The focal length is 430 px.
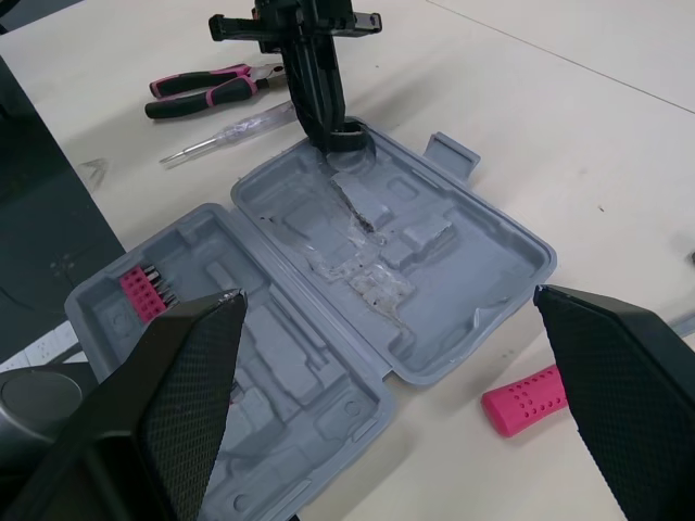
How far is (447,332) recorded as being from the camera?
245 mm

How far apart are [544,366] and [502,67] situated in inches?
11.09

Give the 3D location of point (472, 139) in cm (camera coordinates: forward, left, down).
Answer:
(33.9, -9.8, -9.7)

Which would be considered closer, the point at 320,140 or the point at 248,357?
the point at 248,357

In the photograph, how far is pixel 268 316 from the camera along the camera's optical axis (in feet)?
0.845

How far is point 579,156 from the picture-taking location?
316 millimetres

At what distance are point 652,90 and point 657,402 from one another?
0.385m

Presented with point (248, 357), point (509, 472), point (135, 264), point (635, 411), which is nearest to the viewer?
point (635, 411)

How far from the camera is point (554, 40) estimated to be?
1.317ft

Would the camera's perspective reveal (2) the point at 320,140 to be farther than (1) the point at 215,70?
No

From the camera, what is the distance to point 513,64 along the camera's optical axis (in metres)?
0.387

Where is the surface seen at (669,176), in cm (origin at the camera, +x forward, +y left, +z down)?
(29.7, -22.5, -6.0)

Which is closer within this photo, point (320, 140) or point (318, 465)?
point (318, 465)

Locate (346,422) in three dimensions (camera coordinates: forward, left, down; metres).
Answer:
(0.224, 0.002, 0.085)

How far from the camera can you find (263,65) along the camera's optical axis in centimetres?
41.1

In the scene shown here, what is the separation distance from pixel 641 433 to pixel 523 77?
37.9 centimetres

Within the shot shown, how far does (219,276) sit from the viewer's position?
0.931ft

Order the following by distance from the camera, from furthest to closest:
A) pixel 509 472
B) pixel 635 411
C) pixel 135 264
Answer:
pixel 135 264 > pixel 509 472 > pixel 635 411

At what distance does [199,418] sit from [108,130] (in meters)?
0.420

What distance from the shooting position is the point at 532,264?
261mm

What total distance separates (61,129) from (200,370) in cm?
45.3

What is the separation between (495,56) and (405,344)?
303mm

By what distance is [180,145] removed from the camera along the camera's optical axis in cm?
38.0
